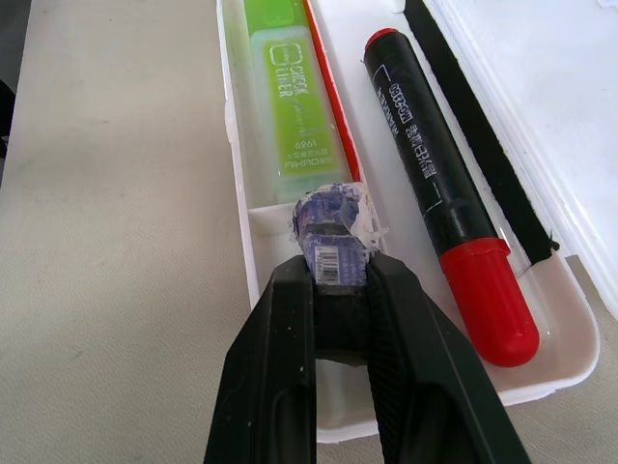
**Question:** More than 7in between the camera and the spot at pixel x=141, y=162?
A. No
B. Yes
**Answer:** A.

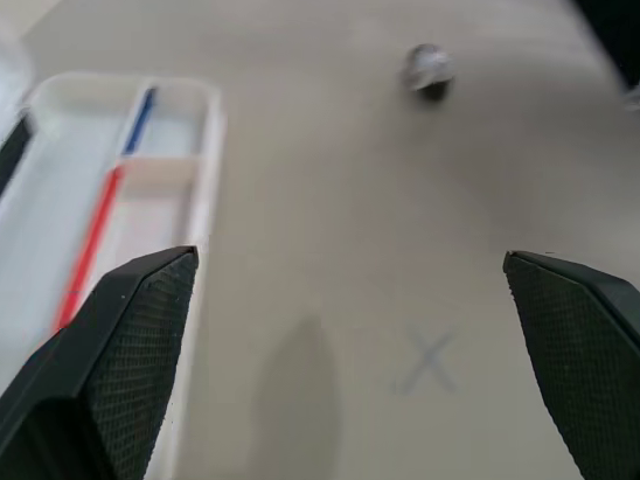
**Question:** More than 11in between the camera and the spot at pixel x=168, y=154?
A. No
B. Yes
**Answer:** A.

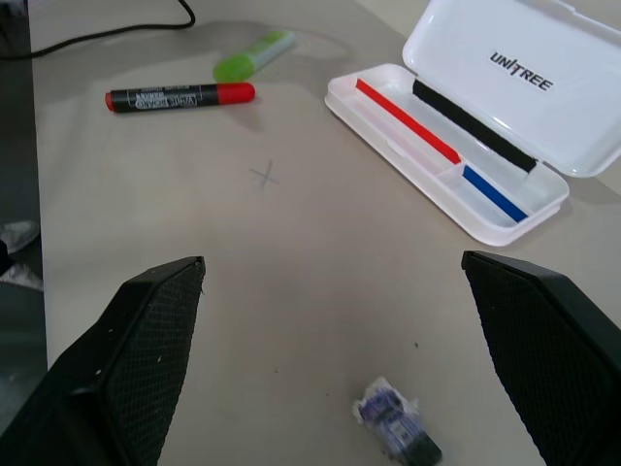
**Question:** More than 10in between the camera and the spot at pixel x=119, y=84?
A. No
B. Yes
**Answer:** B.

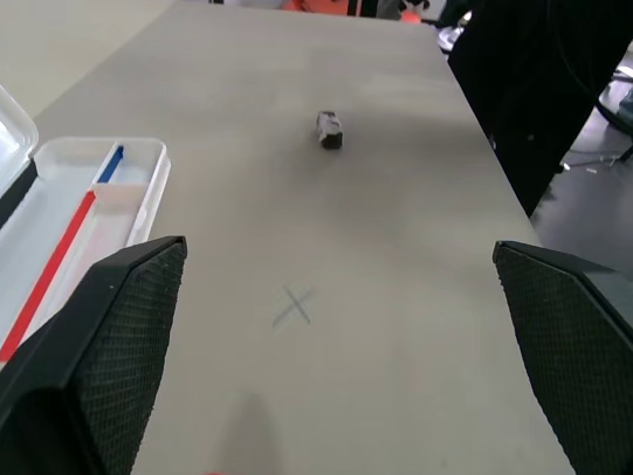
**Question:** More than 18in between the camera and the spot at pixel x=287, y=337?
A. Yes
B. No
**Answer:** B.

